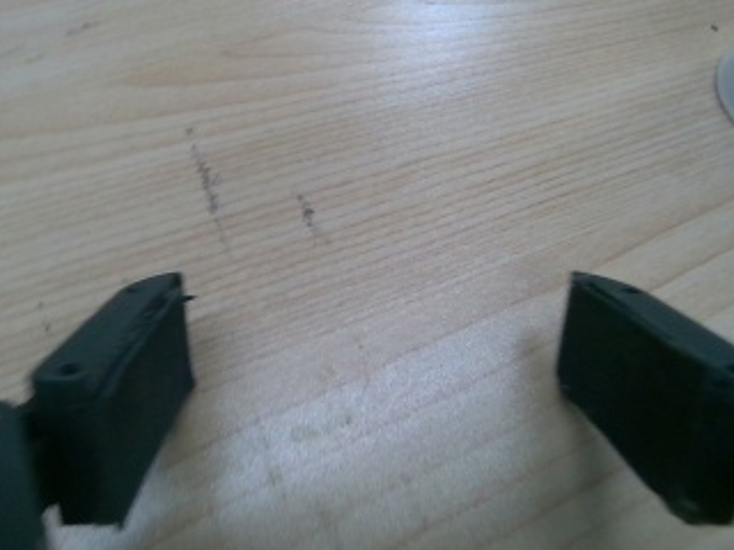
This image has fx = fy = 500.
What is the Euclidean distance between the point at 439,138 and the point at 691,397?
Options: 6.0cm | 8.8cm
8.8cm

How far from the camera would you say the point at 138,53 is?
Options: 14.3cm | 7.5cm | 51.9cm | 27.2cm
14.3cm

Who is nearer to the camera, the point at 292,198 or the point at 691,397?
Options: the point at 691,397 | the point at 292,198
the point at 691,397

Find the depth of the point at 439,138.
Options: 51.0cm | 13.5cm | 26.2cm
13.5cm

